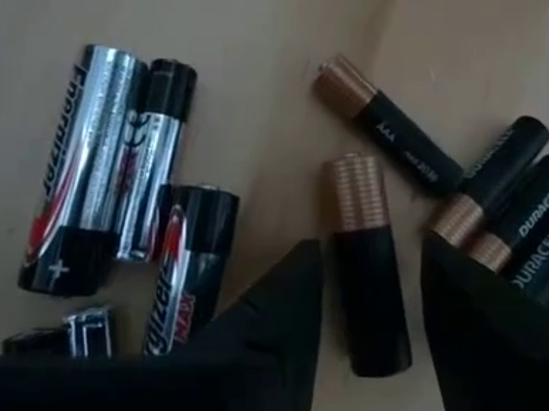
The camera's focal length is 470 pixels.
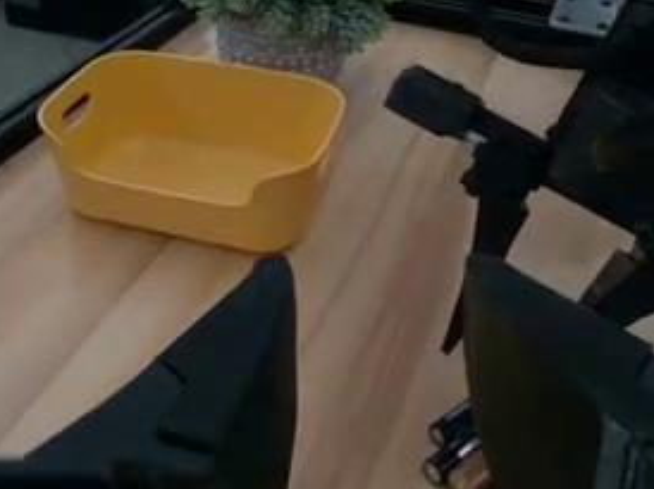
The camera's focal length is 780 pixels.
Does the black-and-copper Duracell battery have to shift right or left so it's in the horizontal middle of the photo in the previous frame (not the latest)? Left.
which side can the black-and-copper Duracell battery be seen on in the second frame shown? Right.
